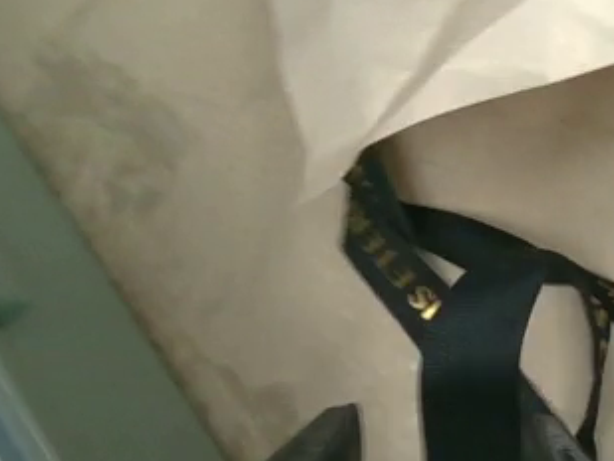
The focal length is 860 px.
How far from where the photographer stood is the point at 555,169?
30.4 cm

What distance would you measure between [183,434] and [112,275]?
7.9 centimetres

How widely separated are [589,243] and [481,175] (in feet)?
0.154

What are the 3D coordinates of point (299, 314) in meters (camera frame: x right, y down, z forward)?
(-0.002, 0.033, 0.340)

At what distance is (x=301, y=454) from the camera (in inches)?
4.70

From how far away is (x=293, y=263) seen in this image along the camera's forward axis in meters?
0.342

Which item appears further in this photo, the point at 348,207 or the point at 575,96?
the point at 348,207

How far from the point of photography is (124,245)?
36.9 cm

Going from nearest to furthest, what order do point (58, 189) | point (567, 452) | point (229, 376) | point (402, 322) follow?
point (567, 452)
point (402, 322)
point (229, 376)
point (58, 189)

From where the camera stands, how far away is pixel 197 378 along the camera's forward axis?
1.165 ft

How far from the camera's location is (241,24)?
353 millimetres

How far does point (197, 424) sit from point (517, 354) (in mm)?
128

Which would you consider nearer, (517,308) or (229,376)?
(517,308)

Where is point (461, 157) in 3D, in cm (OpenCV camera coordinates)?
(5.8, -2.7, 31.7)

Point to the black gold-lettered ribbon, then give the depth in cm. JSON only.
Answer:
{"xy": [475, 368], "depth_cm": 30.7}

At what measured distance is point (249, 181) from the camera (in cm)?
34.9

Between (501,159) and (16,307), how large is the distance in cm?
16.7

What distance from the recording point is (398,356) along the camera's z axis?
12.75 inches
